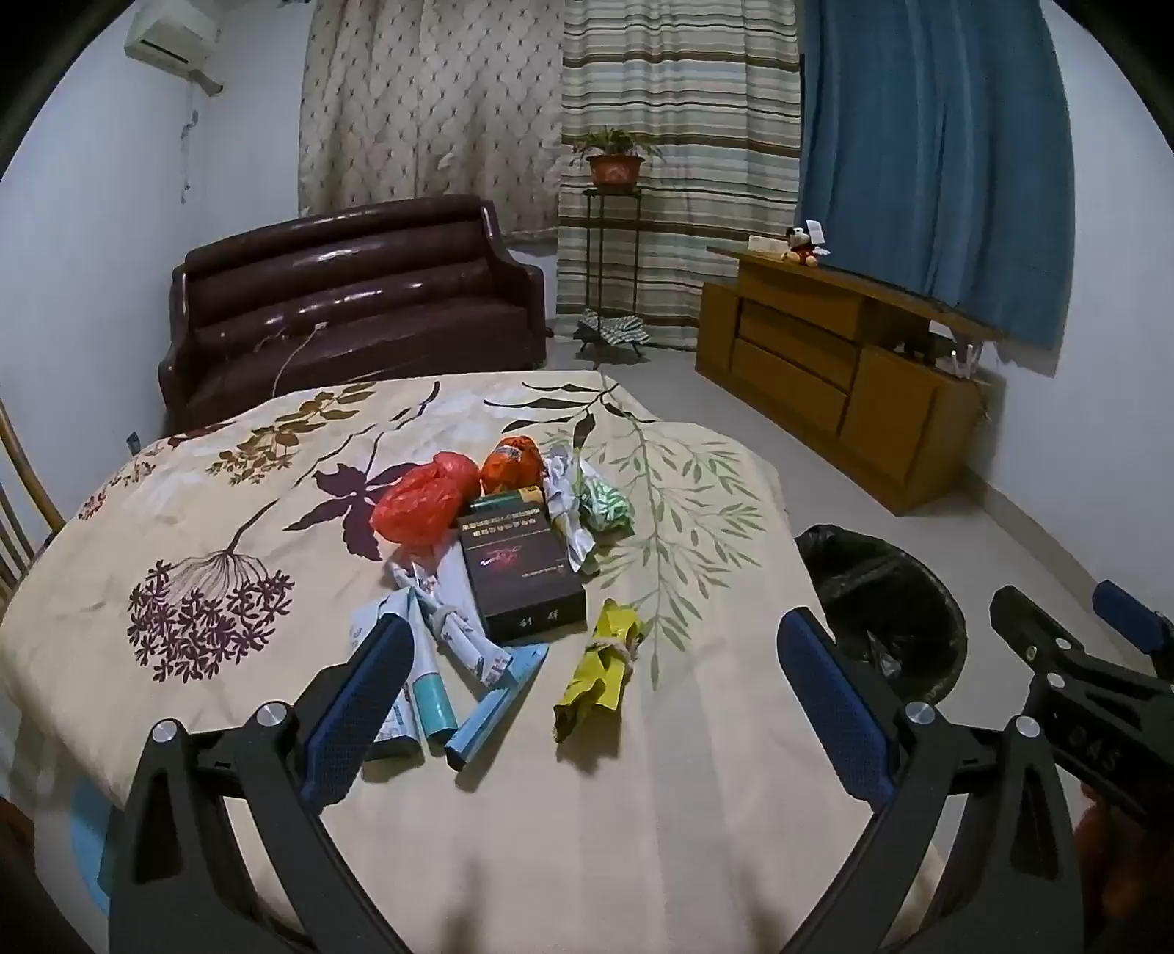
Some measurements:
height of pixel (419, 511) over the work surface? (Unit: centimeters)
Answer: 3.8
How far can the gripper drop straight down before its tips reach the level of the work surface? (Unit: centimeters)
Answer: 9.3
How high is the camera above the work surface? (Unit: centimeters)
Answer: 19.7
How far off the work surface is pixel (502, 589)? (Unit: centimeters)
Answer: 2.0
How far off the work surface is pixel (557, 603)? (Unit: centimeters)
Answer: 1.7
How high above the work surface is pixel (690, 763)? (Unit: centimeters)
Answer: 0.0
